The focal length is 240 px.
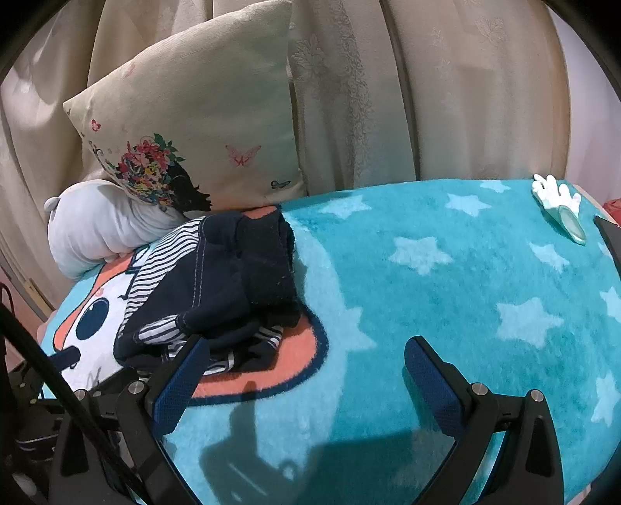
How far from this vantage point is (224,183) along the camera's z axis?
28.1cm

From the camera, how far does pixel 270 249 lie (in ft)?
0.534

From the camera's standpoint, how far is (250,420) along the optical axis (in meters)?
0.126

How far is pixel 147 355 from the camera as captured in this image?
14.6cm

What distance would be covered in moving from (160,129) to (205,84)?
0.075 m

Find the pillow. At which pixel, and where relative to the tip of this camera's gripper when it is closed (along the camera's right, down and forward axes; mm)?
(202, 128), offset (-117, -188, 84)

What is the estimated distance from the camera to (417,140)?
281 millimetres

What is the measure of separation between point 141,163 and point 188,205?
0.097 metres

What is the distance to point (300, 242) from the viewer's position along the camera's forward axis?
250 millimetres

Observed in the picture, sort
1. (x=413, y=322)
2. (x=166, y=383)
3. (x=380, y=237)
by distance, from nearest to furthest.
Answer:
1. (x=166, y=383)
2. (x=413, y=322)
3. (x=380, y=237)

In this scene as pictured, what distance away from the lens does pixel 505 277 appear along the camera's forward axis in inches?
5.93

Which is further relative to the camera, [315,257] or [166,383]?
[315,257]

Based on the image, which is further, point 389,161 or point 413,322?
point 389,161

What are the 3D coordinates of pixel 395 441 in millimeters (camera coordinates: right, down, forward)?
(48, 96, 98)

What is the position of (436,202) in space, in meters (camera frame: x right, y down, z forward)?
(0.154, -0.075, 0.246)

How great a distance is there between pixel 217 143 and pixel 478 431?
30.9 cm

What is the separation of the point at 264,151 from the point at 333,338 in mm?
225

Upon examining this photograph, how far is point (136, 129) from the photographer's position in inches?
7.63
